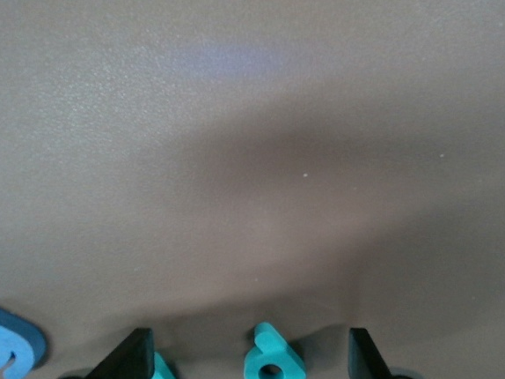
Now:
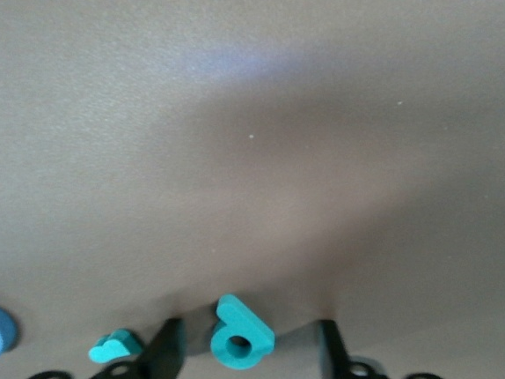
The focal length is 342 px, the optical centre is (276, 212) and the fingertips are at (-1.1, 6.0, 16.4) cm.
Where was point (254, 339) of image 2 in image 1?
[286, 367]
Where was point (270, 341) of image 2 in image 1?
[302, 371]
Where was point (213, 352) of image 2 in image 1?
out of view
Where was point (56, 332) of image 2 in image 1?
[86, 349]
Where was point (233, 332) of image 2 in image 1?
[267, 361]
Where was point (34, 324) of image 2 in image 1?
[63, 339]
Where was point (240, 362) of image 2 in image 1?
out of view
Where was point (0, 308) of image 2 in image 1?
[30, 322]
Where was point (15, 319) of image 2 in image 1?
[45, 334]
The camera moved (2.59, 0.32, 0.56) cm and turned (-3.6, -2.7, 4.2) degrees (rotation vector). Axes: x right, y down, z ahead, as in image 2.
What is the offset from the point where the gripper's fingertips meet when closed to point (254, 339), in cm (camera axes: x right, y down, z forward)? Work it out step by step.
In image 1: (286, 367)
Lens distortion: small
With the camera's turn undone = (286, 367) rotated by (3.6, 2.7, -4.2) degrees = (312, 341)
Parallax in x = 312 - 254 = 58 px
Pixels from centre = 312 - 276 = 36 px
Depth = (focal length · move right - pixels from centre · move ahead) / parallax = (342 · 2.59 - 36 · 0.56) / 58 = (885.78 - 20.16) / 58 = 865.62 / 58 = 14.9 cm
Right of the camera = (x - centre x) · depth / focal length = (254 - 276) · 14.9 / 342 = -1.0 cm
Down from the camera = (y - centre y) · depth / focal length = (339 - 212) · 14.9 / 342 = 5.5 cm
Offset = (right, down, depth) - fingertips = (-1.0, 5.5, 14.9) - (-1.1, 6.0, 16.4) = (0.1, -0.5, -1.5) cm
Between the fingers? yes
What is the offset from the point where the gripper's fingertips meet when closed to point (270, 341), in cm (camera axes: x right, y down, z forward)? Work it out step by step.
In image 1: (302, 371)
Lens distortion: small
With the camera's turn undone = (302, 371) rotated by (3.6, 2.7, -4.2) degrees = (328, 344)
Parallax in x = 328 - 270 = 58 px
Pixels from centre = 328 - 276 = 52 px
Depth = (focal length · move right - pixels from centre · move ahead) / parallax = (342 · 2.59 - 52 · 0.56) / 58 = (885.78 - 29.12) / 58 = 856.66 / 58 = 14.8 cm
Right of the camera = (x - centre x) · depth / focal length = (270 - 276) · 14.8 / 342 = -0.3 cm
Down from the camera = (y - centre y) · depth / focal length = (341 - 212) · 14.8 / 342 = 5.6 cm
Offset = (right, down, depth) - fingertips = (-0.3, 5.6, 14.8) - (-1.1, 6.0, 16.4) = (0.8, -0.4, -1.6) cm
Between the fingers? yes
